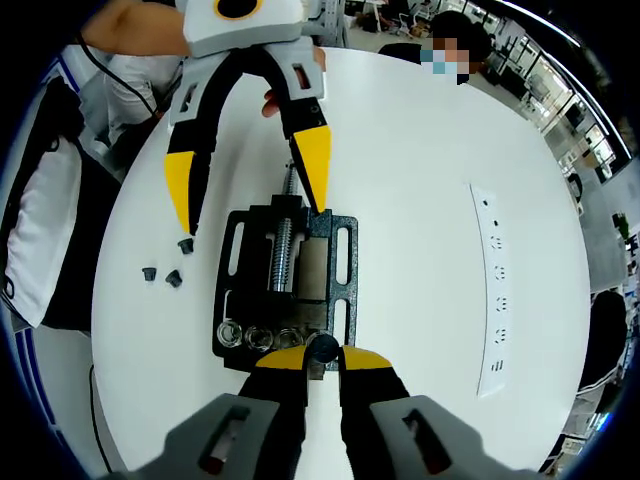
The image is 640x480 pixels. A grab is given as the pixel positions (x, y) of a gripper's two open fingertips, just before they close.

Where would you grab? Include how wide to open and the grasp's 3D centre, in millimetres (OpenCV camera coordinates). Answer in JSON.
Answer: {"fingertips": [[168, 269], [186, 291]], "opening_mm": 37, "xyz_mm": [-161, 36, 189]}

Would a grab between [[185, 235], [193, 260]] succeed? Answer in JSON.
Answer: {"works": true}

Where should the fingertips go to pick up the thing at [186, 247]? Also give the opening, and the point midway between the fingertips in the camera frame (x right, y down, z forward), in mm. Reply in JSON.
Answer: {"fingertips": [[185, 234], [192, 262]], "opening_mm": 36, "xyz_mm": [-150, 1, 201]}

